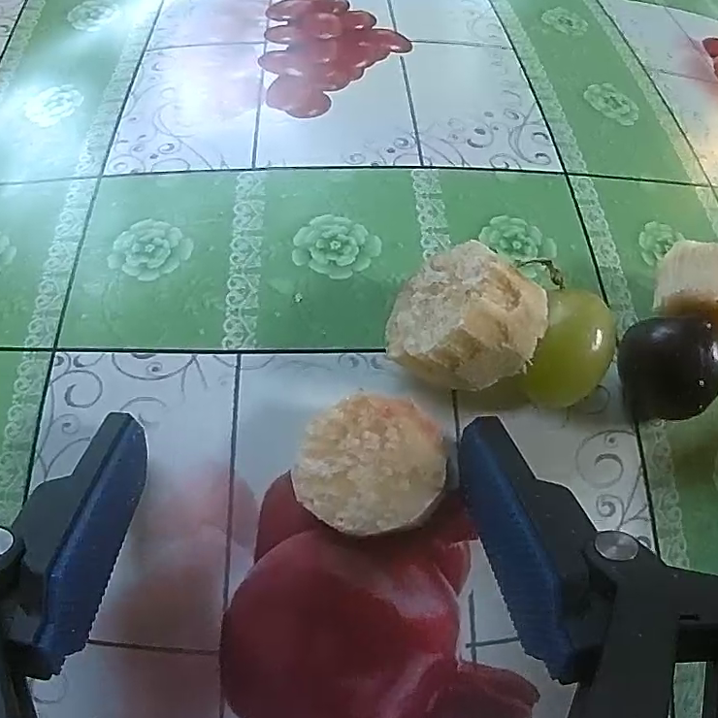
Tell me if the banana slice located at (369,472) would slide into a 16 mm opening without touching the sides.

nope

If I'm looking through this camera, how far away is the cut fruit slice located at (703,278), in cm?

The depth is 12.3 cm.

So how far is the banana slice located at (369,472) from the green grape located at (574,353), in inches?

About 2.0 in, straight-line.

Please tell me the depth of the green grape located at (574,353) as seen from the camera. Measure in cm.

The green grape located at (574,353) sits about 11.8 cm away.

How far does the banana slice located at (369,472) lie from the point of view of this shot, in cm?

11.0 cm or so.

